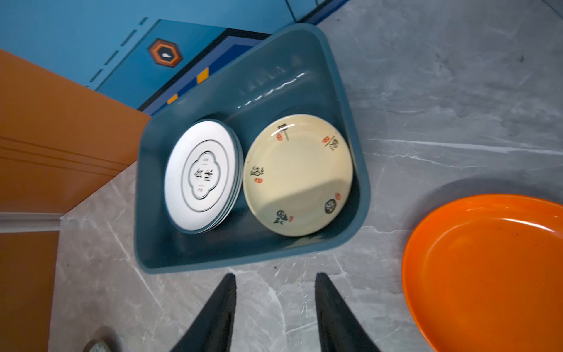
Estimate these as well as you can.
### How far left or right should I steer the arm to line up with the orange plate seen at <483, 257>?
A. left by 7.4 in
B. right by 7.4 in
B.

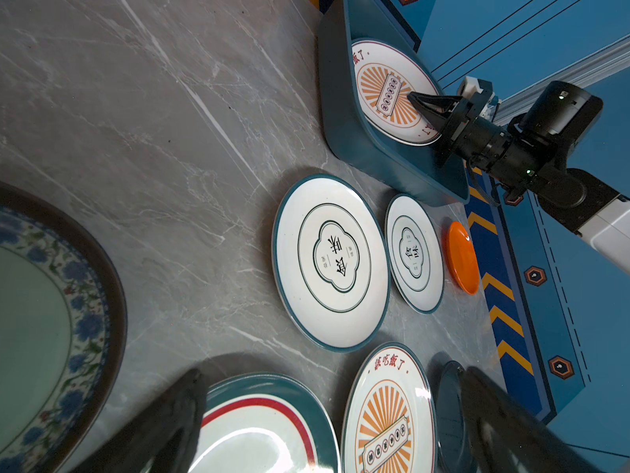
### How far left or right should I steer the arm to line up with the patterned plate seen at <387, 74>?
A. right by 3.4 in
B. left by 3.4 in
A.

